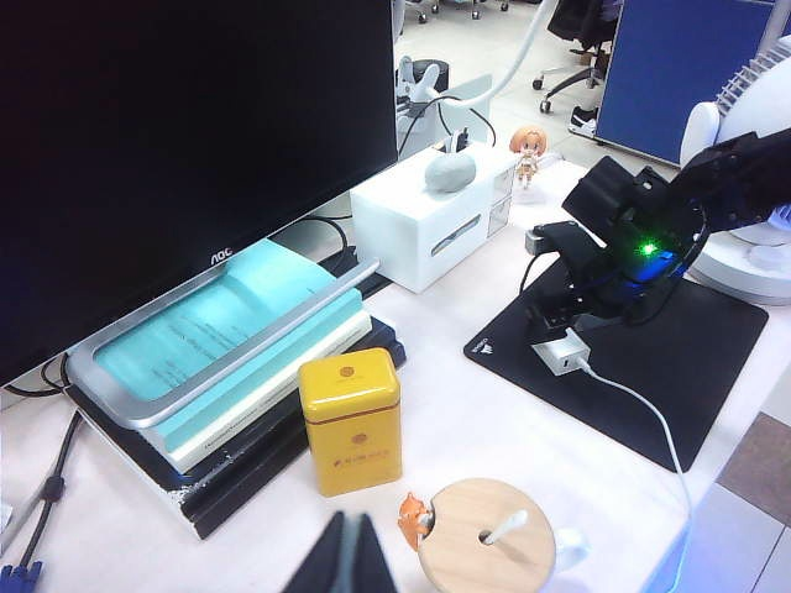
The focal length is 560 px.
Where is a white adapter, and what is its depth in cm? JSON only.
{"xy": [561, 355], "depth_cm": 64.1}
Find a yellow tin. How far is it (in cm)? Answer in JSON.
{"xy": [350, 392], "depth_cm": 47.2}
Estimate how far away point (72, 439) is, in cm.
60.0
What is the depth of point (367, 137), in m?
0.629
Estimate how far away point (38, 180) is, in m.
0.387
